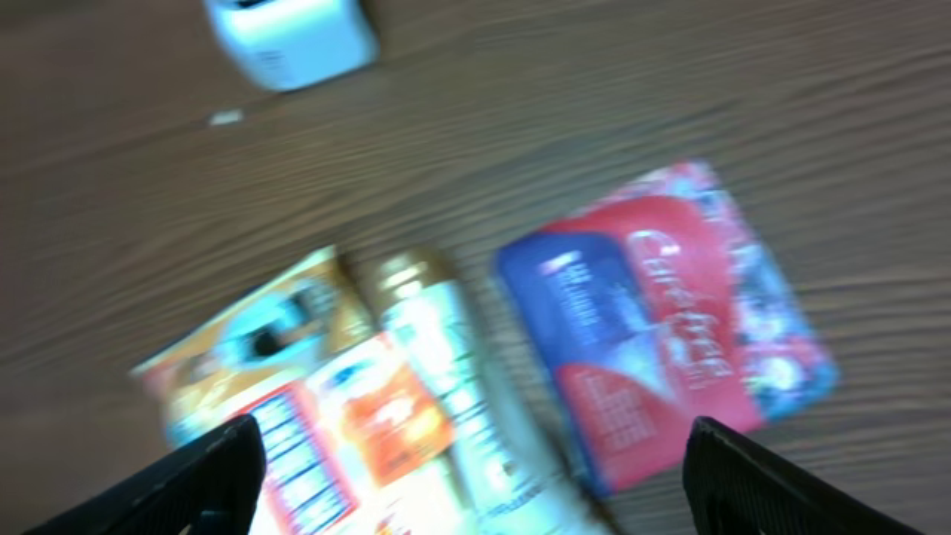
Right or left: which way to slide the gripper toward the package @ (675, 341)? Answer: Right
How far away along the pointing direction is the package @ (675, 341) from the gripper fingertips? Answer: 0.117 meters
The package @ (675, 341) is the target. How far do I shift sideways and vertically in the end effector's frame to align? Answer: Right: 0.094 meters, then down: 0.053 meters
